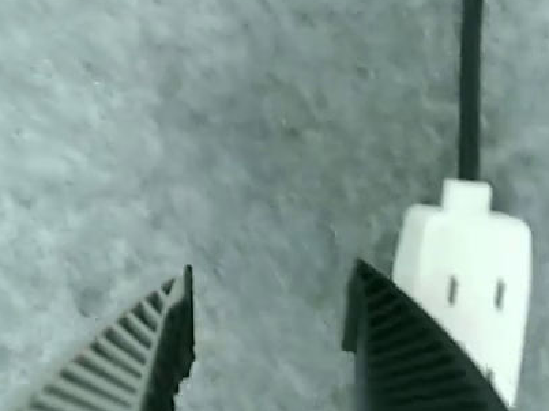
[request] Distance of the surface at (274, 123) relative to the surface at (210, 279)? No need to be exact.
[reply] A straight line from the surface at (210, 279) to the surface at (274, 123) would be 5 cm long.
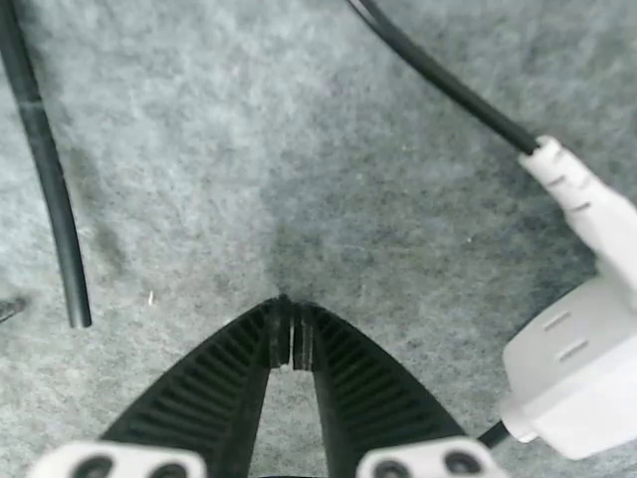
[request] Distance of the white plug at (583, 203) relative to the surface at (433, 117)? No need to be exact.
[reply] A straight line from the surface at (433, 117) to the white plug at (583, 203) would be 3 cm long.
